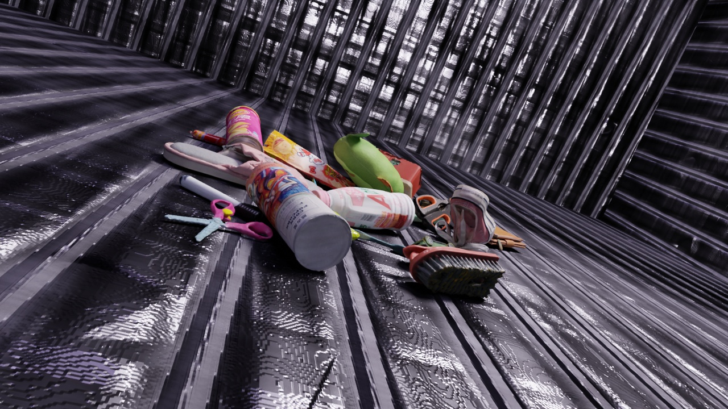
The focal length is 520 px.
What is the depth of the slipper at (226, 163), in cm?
87.4
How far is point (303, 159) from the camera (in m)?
1.044
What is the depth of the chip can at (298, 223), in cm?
67.6
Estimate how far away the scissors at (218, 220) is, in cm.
61.6
